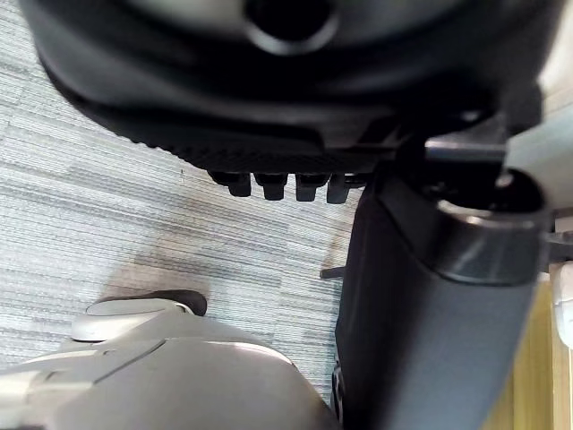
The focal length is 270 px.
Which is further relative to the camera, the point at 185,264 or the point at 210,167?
the point at 185,264

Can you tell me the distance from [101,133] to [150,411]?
1.867 ft

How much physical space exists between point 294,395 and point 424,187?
0.223 feet

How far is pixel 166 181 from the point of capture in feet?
1.711

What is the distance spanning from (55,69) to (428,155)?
6.4 cm

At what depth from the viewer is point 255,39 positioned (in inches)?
1.47

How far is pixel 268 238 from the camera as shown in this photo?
1.922 feet

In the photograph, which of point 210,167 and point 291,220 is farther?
point 291,220

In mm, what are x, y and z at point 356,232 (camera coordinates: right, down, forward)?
(15, 1, 64)

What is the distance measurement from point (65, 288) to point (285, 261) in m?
0.392

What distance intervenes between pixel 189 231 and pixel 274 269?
0.192 meters

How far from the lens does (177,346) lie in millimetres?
105

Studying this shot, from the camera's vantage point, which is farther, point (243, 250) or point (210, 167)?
point (243, 250)

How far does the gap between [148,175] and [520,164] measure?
30.92 inches

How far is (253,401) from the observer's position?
71mm

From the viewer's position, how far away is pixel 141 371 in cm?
8.9

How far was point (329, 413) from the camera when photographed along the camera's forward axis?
7.3 centimetres

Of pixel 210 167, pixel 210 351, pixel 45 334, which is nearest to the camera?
pixel 210 167

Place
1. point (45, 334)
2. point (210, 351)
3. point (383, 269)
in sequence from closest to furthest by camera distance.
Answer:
point (383, 269) → point (210, 351) → point (45, 334)

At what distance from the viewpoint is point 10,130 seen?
1.429ft

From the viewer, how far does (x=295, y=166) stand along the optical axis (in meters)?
0.068

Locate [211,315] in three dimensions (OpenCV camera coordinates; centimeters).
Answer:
(-16.7, 17.1, 52.5)

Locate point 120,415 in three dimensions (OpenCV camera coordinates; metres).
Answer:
(-0.046, 0.049, 0.069)
